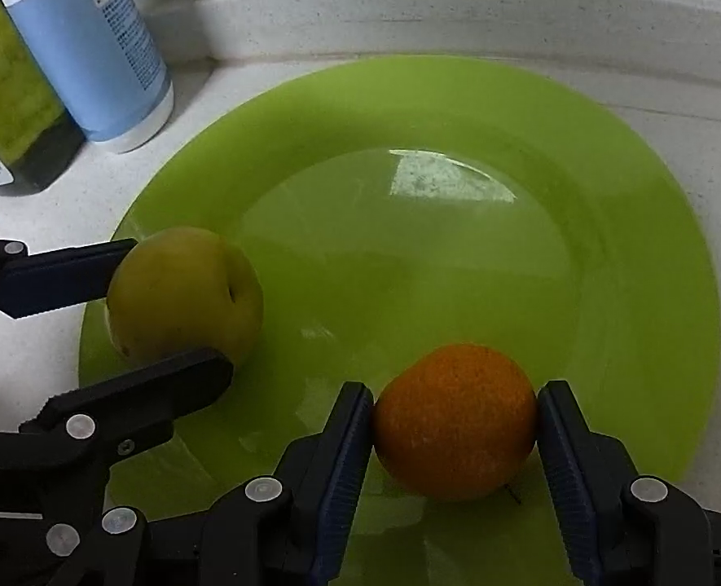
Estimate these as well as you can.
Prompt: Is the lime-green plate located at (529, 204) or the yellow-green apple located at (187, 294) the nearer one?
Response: the yellow-green apple

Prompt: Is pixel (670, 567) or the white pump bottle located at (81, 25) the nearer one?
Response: pixel (670, 567)

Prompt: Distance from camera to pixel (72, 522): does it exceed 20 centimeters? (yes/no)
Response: no

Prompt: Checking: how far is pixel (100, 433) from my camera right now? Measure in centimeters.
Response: 10.0 centimeters

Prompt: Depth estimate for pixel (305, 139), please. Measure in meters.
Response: 0.204 meters

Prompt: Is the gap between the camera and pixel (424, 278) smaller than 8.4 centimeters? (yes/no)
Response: no

